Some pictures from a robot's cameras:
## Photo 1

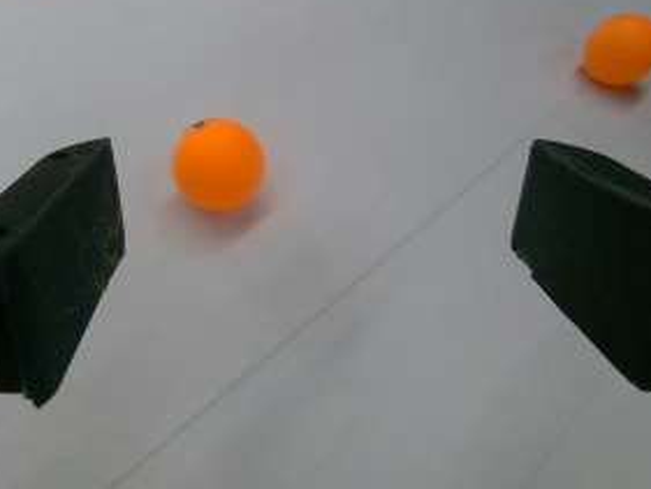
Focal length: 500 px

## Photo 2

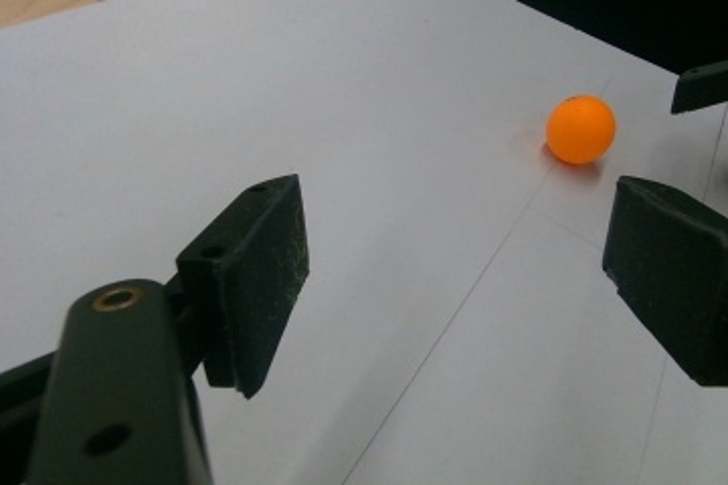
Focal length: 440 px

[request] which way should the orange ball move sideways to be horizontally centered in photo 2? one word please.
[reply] left
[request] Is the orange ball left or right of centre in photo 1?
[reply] left
